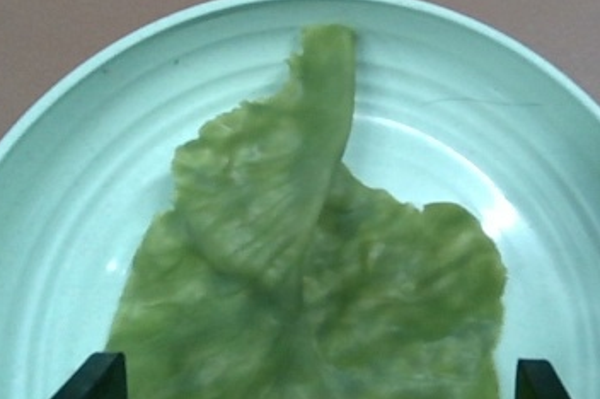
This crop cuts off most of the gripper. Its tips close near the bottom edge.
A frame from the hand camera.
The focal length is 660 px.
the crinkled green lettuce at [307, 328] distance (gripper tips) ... 1.6 centimeters
